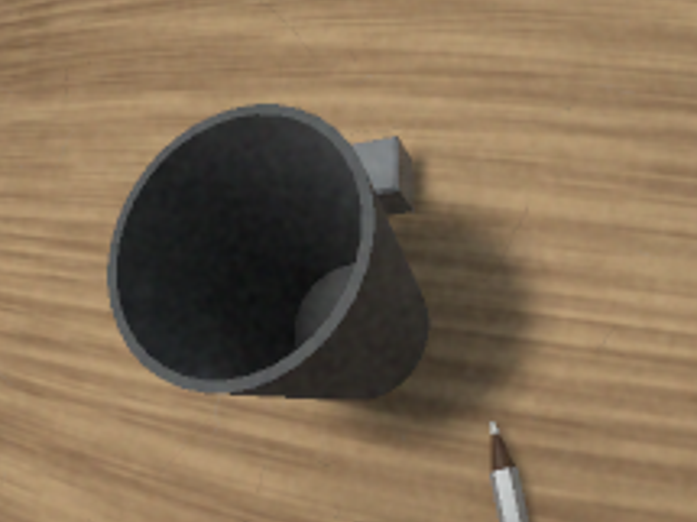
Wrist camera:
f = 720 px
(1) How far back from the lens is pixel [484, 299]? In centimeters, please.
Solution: 24.8 cm
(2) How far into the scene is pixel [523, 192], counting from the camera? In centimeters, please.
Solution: 25.5 cm
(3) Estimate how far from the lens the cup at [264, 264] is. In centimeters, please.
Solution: 24.3 cm
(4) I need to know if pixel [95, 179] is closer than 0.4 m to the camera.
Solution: yes
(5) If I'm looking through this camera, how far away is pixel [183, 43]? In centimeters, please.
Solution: 34.1 cm
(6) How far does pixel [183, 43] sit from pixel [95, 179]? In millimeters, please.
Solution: 78 mm
